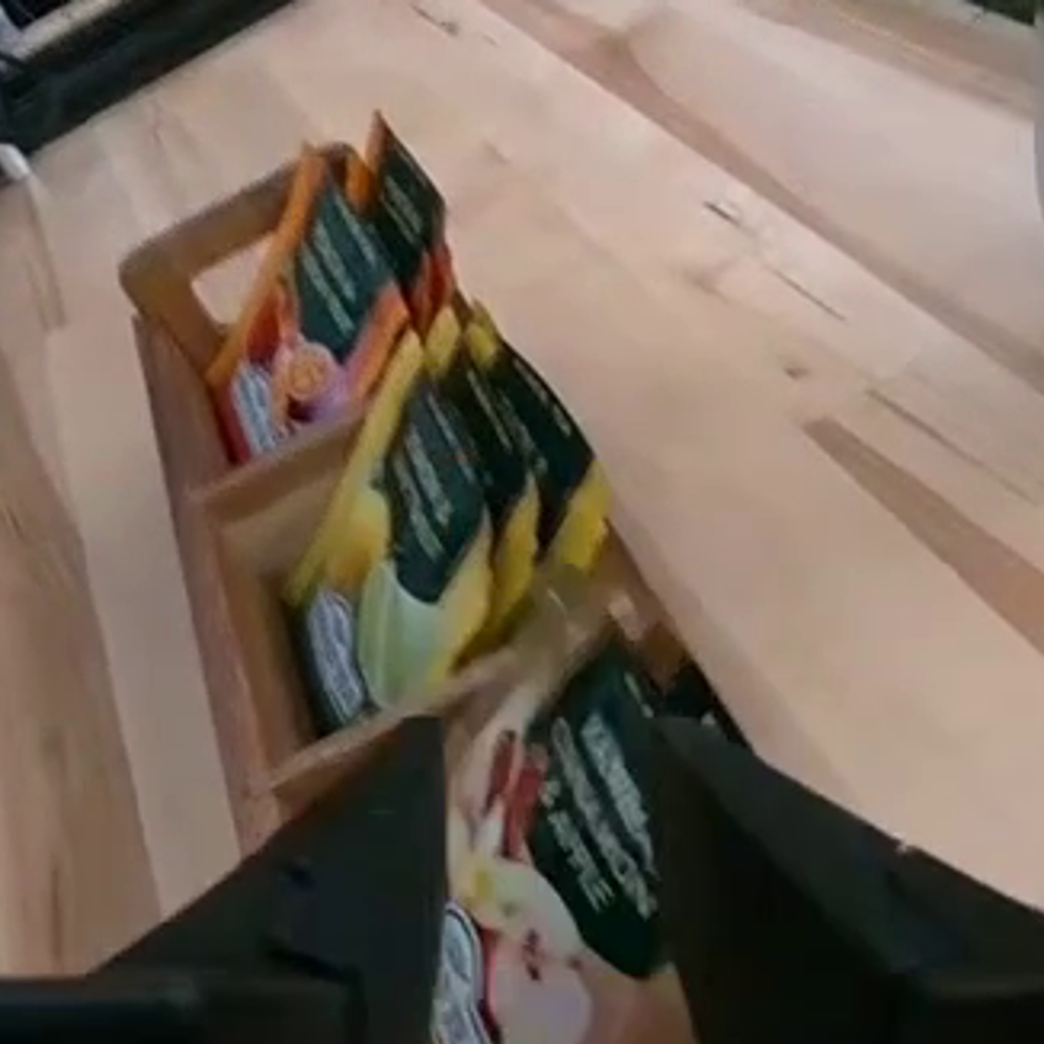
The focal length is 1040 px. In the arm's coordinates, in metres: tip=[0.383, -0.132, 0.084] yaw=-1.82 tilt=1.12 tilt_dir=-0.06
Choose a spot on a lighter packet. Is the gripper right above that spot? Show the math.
Lighter packet: pixel (549, 863)
Going straight down, the gripper lands at: (725, 1024)
Error right in the picture ≈ -0.014 m
Error up in the picture ≈ 0.008 m
Picture right, in the arm's axes = (cos(yaw), sin(yaw)) = (cos(-1.82), sin(-1.82)) = (-0.247, -0.969)
Picture up, in the arm's axes = (-sin(yaw), cos(yaw)) = (0.969, -0.247)
Move = error right * picture right + error up * picture up = -0.014 * (-0.247, -0.969) + 0.008 * (0.969, -0.247) = (0.011, 0.012) m
Goal = tip + move = (0.383, -0.132) + (0.011, 0.012) = (0.394, -0.120) m
Distance to move = sqrt(0.011^2 + 0.012^2) = 0.016 m
Lined up (within 0.02 m)? 0.016 < 0.02, so yes
